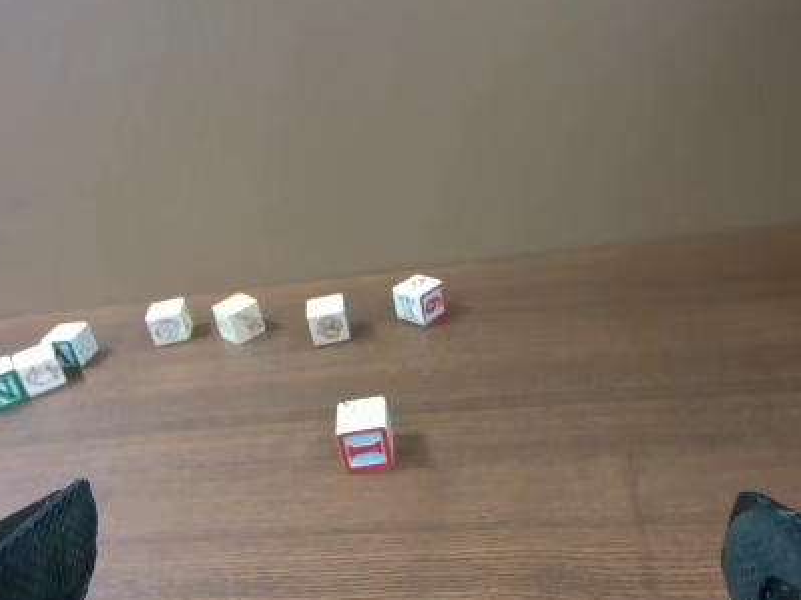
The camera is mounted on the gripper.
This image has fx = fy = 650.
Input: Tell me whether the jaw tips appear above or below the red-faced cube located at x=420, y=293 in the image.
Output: below
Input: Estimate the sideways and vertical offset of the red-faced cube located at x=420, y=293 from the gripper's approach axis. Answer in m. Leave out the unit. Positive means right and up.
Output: 0.005, -0.151
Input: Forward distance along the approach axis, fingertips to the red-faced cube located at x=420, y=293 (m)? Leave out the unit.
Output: 0.396
